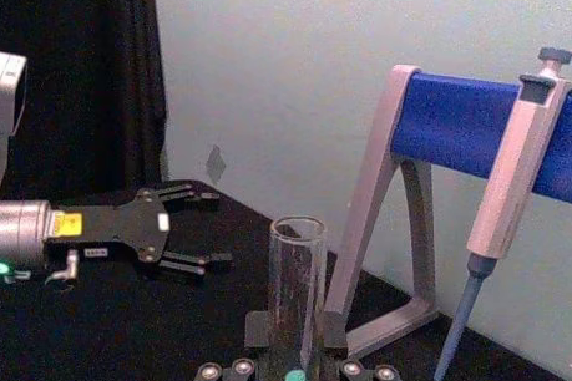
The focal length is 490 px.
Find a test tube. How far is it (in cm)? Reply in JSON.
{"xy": [297, 250], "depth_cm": 13.1}
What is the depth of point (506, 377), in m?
0.45
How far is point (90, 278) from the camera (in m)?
0.60
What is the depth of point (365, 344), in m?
0.47
